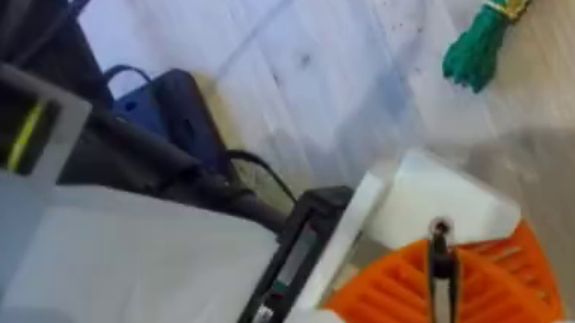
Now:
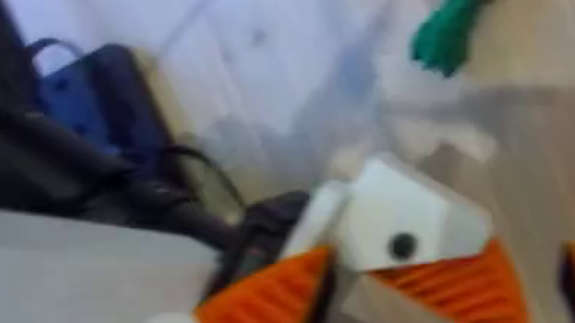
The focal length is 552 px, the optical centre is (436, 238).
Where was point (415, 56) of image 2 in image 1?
[447, 73]
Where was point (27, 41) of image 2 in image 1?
[102, 67]
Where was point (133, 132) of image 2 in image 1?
[191, 148]
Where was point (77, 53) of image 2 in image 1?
[145, 78]
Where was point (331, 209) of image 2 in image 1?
[375, 195]
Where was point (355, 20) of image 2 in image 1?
[392, 43]
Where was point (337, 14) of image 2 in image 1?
[376, 38]
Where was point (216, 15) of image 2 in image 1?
[268, 42]
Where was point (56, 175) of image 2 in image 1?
[134, 169]
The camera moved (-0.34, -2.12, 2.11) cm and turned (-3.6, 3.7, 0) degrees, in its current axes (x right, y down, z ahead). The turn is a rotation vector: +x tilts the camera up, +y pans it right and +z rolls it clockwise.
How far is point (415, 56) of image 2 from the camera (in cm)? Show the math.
Match in image 1: (447, 73)
Lens distortion: small
With the camera's turn undone = (447, 73) rotated by (3.6, -3.7, 0) degrees = (411, 34)
Parallax in y = 34 - 56 = -22 px
Pixels from centre = 34 - 238 = -204 px
Depth = (focal length × move down - pixels from centre × move ahead) / parallax = (552 × (-2.12) - (-204) × 2.11) / (-22) = (-1170.24 - (-430.44)) / (-22) = -739.8 / (-22) = 33.6 cm
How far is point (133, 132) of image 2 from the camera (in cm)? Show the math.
Match in image 1: (191, 148)
Lens distortion: small
With the camera's turn undone = (191, 148) rotated by (3.6, -3.7, 0) degrees = (144, 108)
Parallax in y = 108 - 132 = -24 px
Pixels from centre = 108 - 238 = -130 px
Depth = (focal length × move down - pixels from centre × move ahead) / parallax = (552 × (-2.12) - (-130) × 2.11) / (-24) = (-1170.24 - (-274.3)) / (-24) = -895.94 / (-24) = 37.3 cm
